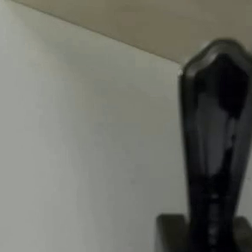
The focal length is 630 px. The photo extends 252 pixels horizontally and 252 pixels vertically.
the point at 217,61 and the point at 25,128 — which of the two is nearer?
the point at 217,61

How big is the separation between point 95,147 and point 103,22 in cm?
6.8

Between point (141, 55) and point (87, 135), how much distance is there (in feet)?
0.197

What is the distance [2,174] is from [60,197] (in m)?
0.029

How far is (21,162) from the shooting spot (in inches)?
11.59

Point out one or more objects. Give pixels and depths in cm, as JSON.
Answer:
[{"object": "utensil", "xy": [222, 124], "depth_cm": 15.7}]

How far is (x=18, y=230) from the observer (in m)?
0.278

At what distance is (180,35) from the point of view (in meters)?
0.332

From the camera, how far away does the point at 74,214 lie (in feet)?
0.950

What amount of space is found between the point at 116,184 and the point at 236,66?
15.6 cm

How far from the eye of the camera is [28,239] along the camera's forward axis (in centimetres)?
27.7

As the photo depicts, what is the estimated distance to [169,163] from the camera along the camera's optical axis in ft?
1.043

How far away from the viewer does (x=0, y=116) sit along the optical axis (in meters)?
0.302

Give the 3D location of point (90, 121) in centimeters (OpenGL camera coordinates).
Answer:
(-1.8, 0.2, -31.6)

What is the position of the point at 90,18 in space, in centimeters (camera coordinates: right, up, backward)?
(-1.9, 5.5, -33.5)

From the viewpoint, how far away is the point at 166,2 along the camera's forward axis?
31.6cm
